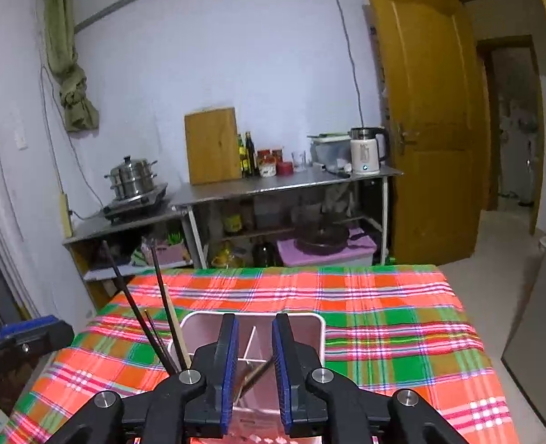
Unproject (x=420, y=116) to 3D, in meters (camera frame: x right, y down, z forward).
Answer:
(0.860, -0.629, 1.379)

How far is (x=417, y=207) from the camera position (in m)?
1.547

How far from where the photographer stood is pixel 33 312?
3.171ft

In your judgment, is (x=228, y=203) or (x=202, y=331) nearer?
(x=202, y=331)

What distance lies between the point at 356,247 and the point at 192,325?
1328 millimetres

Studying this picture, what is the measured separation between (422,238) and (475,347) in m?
1.482

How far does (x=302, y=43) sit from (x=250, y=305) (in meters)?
1.648

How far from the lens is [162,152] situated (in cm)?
161.8

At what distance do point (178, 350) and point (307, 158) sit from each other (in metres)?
1.609

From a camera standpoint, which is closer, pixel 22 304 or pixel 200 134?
pixel 22 304

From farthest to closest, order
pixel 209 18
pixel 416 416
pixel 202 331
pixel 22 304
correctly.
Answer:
pixel 209 18 > pixel 22 304 > pixel 202 331 > pixel 416 416

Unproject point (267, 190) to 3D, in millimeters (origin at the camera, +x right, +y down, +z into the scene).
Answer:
(-26, -151, 1316)

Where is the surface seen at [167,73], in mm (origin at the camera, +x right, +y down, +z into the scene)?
(-629, -938, 1465)

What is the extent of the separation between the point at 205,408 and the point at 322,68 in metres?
1.855

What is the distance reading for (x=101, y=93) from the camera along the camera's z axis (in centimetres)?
141.7

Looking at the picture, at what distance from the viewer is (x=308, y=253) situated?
4.939 ft

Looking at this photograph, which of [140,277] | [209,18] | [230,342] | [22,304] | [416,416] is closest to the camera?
[416,416]

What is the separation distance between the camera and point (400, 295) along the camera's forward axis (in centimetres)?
48.1

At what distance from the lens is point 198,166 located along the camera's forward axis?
5.389 ft

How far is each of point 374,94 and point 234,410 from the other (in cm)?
192.0

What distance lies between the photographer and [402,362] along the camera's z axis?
32.4 centimetres

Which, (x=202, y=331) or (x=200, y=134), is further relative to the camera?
(x=200, y=134)

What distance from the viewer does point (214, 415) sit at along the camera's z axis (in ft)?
0.197
